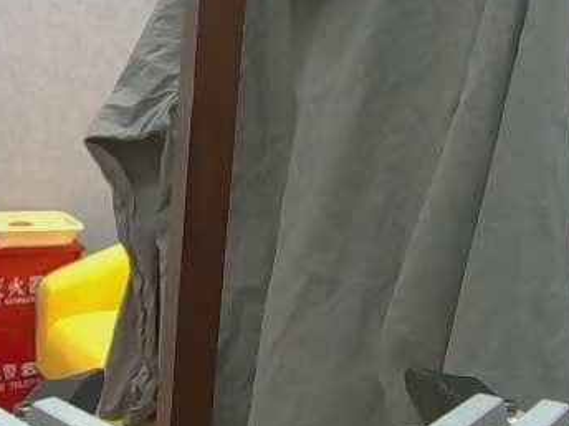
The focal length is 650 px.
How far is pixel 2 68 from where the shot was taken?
6.004 ft

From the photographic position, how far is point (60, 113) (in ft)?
6.396

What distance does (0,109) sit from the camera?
72.48 inches

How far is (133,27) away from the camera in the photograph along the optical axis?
2049mm

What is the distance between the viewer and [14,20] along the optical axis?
6.010 feet

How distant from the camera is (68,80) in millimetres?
1955

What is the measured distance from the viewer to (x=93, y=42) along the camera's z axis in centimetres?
198.6

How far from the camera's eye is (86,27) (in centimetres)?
196.4

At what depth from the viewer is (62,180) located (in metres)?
1.977
